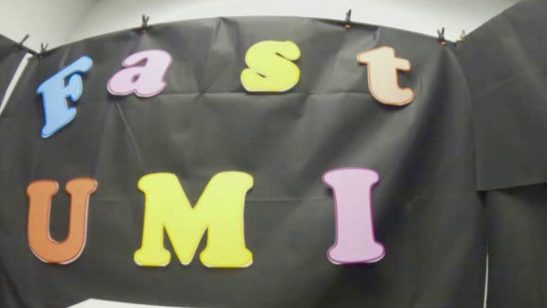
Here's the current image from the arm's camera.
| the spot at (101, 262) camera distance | 32 inches |
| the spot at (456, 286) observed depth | 29 inches |
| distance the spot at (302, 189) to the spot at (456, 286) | 22 inches |
